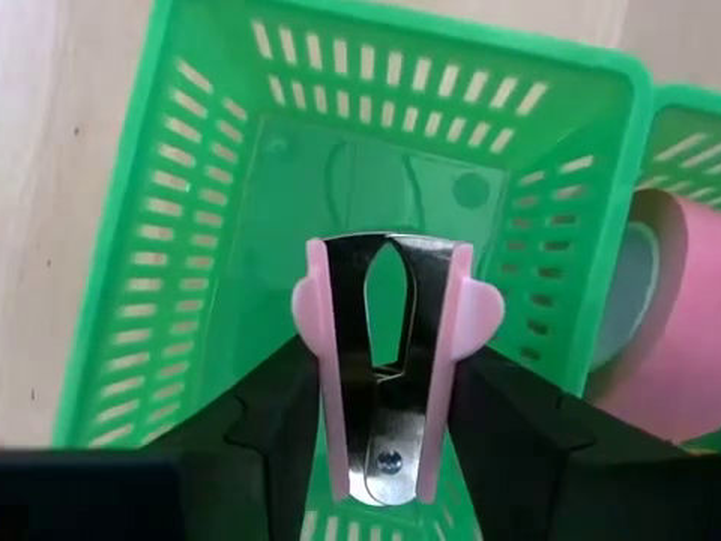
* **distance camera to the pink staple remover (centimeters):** 9
